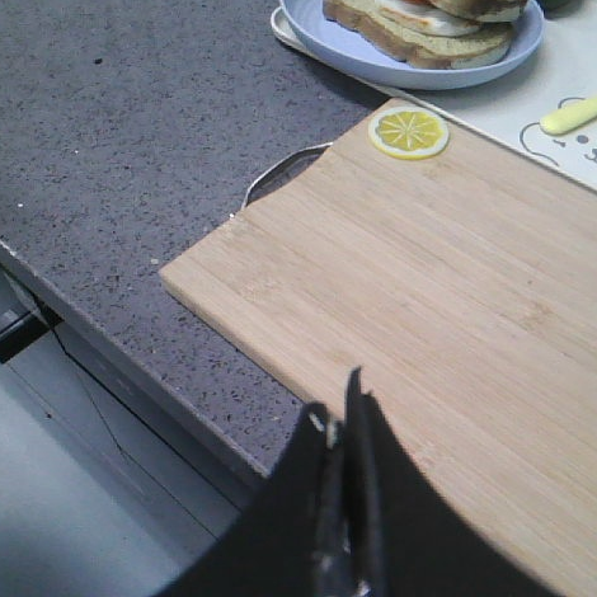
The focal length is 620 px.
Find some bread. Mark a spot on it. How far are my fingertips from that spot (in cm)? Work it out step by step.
Where the fingertips would meet: at (346, 449), depth ≈ 11.7 cm
Bread: at (454, 56), depth ≈ 49.2 cm
Ahead = object depth − fingertip depth = 49.2 − 11.7 = 37.5 cm
Right of the fingertips ≈ 9.4 cm
Down from the fingertips ≈ -20.5 cm
Straight-line distance = √(ahead² + right² + down²) = √(37.5² + 9.4² + (-20.5)²) = 43.8 cm
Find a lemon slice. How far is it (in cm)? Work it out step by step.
Position in the image: (408, 132)
Opposite edges: (368, 132), (449, 132)
Span in pixels = 449 − 368 = 81 px
Actual span ≈ 5.8 cm
Depth = focal length × actual span / span in pixels = 620 × 5.8 / 81 = 44.4 cm
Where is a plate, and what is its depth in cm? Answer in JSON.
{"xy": [366, 66], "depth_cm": 47.3}
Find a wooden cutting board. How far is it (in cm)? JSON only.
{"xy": [544, 342], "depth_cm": 34.6}
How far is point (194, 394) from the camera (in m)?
0.336
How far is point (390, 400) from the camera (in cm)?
32.1
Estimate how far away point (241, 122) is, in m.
0.486
